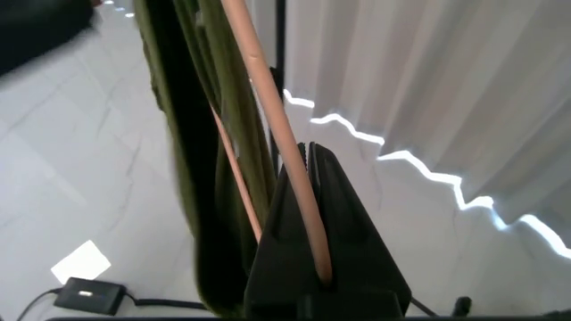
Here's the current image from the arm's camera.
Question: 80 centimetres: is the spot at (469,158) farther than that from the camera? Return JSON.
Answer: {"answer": true}

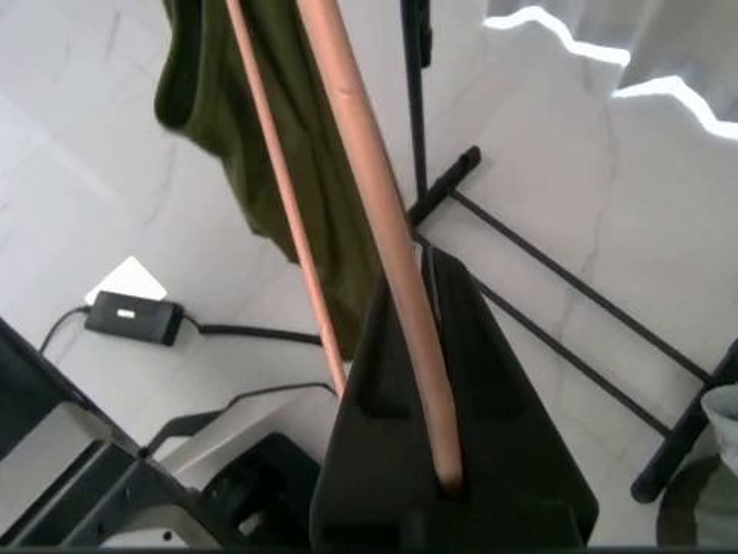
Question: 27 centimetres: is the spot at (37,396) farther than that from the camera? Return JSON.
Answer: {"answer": true}

